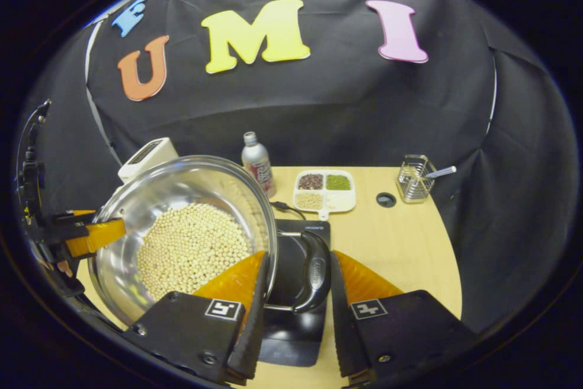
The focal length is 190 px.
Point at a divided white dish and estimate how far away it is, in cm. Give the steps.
Position in the image: (324, 190)
Opposite edges: (293, 194), (355, 194)
Span in pixels = 355 - 293 = 62 px
Physical span ≈ 16.2 cm
Depth = focal length × physical span / span in pixels = 190 × 16.2 / 62 = 49.6 cm
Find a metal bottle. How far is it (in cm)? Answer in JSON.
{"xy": [258, 163], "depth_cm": 44.4}
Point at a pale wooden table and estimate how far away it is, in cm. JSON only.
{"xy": [406, 246], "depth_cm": 33.4}
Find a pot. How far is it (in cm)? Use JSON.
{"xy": [183, 232], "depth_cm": 21.9}
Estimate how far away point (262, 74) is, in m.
0.53
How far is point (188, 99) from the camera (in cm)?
59.0
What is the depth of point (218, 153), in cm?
76.5
